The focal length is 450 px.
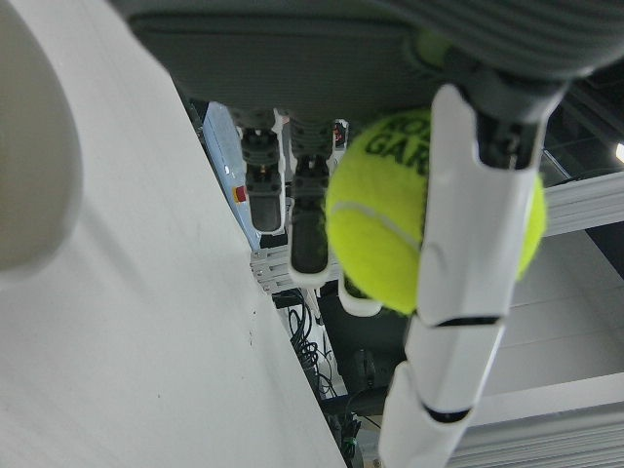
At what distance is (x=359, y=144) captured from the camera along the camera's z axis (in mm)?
98

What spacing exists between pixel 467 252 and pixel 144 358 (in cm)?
30.3

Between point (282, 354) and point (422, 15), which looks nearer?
point (422, 15)

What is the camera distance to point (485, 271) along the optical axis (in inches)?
3.03

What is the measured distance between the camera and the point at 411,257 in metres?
0.098

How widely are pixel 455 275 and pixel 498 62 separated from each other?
3.5 centimetres

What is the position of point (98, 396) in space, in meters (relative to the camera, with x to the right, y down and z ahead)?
(-0.128, 0.098, 0.269)

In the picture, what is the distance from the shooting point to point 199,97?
91 mm

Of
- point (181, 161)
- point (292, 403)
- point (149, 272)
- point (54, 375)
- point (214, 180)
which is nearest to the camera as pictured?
point (54, 375)

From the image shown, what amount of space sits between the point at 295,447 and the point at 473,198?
680 mm

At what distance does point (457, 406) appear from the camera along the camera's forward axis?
9.0cm

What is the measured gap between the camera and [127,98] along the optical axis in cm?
38.2

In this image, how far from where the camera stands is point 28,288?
0.765 ft

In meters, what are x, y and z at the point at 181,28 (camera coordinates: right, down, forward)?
(-0.022, -0.034, 0.076)

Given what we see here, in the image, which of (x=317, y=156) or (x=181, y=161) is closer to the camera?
(x=317, y=156)

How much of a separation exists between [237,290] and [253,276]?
0.277ft

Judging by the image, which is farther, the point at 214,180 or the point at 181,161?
the point at 214,180

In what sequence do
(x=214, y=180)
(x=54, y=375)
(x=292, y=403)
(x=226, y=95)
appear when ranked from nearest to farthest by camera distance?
(x=226, y=95)
(x=54, y=375)
(x=214, y=180)
(x=292, y=403)

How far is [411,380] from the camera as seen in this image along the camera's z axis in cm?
9.4

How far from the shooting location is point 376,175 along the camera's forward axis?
94 millimetres

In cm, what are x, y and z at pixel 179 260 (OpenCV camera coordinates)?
(-12.3, 2.7, 41.6)

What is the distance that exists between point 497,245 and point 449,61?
0.031 metres

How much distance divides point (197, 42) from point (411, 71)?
38 millimetres
